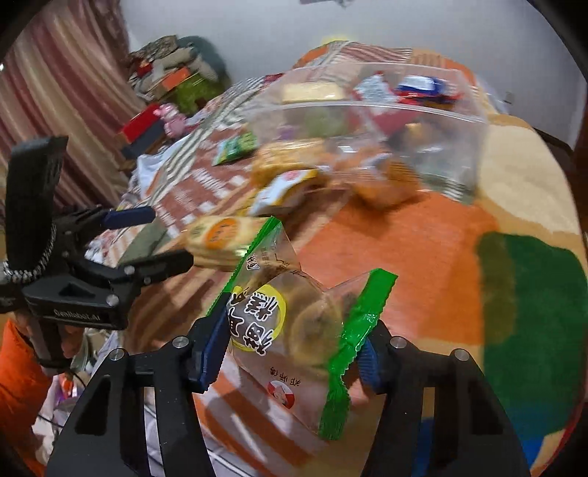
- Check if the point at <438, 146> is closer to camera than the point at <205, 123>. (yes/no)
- yes
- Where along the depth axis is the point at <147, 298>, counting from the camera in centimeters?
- about 19 cm
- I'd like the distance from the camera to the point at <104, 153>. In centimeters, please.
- about 116 cm
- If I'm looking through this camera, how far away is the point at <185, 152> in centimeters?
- about 38 cm
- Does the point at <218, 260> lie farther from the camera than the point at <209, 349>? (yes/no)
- yes
